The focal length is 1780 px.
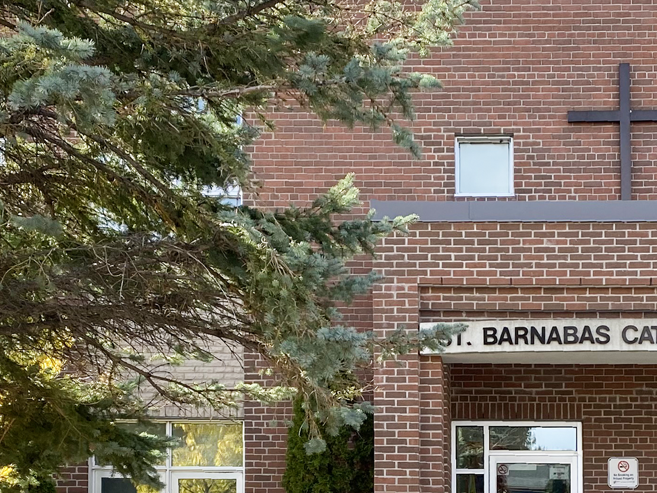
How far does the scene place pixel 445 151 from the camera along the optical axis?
63.6 feet

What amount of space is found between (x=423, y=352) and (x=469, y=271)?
1.44 m

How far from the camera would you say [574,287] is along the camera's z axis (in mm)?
17323

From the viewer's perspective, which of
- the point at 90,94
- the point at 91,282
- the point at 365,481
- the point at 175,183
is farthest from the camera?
the point at 365,481

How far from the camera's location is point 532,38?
19599 millimetres

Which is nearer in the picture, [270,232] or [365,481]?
[270,232]

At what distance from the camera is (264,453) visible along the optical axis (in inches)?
758

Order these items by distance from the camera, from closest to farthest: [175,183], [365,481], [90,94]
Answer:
1. [90,94]
2. [175,183]
3. [365,481]

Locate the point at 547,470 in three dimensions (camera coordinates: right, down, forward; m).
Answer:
(2.37, 2.42, 19.19)

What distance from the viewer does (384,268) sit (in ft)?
57.1

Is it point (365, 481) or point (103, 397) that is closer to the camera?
point (103, 397)

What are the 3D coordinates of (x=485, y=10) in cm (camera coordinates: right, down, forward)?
(174, -261, 1967)

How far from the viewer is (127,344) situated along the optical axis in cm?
1979

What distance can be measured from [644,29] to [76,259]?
9426 millimetres

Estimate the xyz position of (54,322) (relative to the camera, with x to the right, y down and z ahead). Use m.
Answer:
(-1.88, 0.52, 12.38)

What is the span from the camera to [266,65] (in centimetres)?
1180

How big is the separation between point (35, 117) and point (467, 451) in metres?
8.67

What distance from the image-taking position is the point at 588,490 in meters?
19.1

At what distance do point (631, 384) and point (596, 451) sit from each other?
82cm

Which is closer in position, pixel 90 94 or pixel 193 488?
pixel 90 94

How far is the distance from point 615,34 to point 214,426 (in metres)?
6.18

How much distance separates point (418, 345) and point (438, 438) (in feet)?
15.7

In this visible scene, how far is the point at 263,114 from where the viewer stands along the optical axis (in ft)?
61.4
